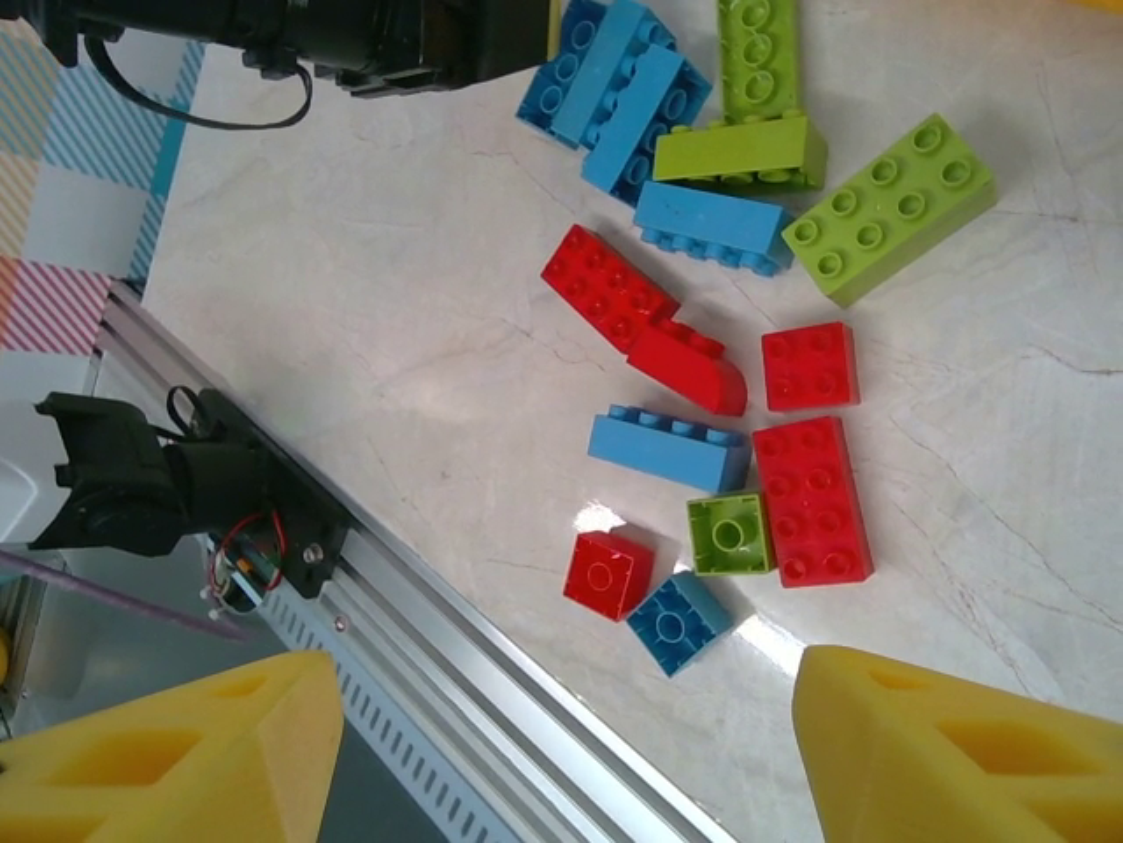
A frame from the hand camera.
The light blue brick near (660, 446) lies, in relation to the lime green brick near (930, 185), on the left side of it in the image.
The way the lime green brick near (930, 185) must go, vertically in the frame, to land at the light blue brick near (660, 446) is down.
